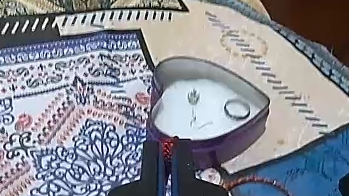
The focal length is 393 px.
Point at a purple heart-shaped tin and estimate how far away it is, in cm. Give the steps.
Pixel: (247, 136)
Opposite edges: (155, 78), (252, 144)
Size in the image = sqrt((252 - 155)^2 + (144 - 78)^2) = 117 px
True size: about 9.8 cm
Distance = focal length * true size / size in the image = 393 * 9.8 / 117 = 32.9 cm
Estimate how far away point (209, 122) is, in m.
0.305
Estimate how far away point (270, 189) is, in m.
0.271
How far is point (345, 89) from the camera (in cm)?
37.9
